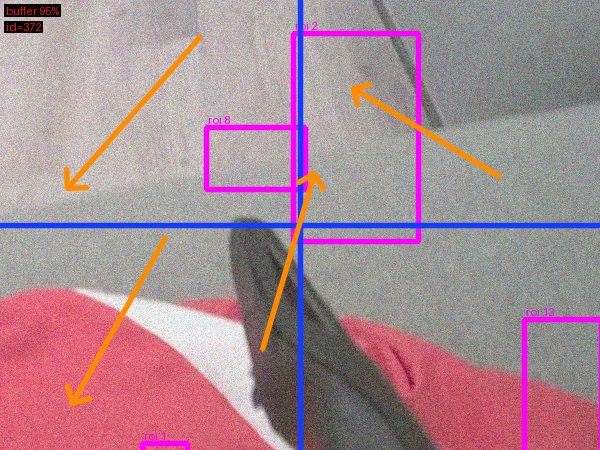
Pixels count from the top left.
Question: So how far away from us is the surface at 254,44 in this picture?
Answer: Close to 108.8 cm.

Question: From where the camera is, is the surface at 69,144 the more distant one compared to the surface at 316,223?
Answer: yes

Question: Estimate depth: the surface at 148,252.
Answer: It's about 31.5 cm away.

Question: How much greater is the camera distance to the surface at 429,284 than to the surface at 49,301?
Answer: Roughly 8.2 cm.

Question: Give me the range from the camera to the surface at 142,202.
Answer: 34.8 cm from the camera.

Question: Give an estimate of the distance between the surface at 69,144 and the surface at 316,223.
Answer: Straight line: 73.4 cm.

